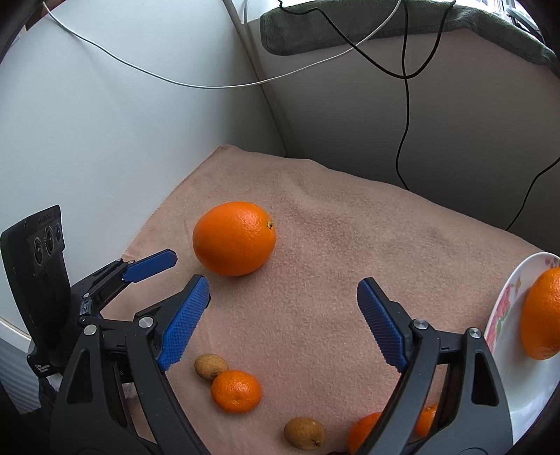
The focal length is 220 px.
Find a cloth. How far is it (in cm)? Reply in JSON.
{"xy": [288, 323], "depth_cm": 15.5}
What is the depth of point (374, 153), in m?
0.324
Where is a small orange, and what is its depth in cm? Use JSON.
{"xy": [236, 391], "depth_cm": 11.1}
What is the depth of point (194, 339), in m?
0.166
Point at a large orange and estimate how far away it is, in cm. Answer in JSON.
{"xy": [234, 237], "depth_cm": 16.0}
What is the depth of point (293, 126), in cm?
40.3
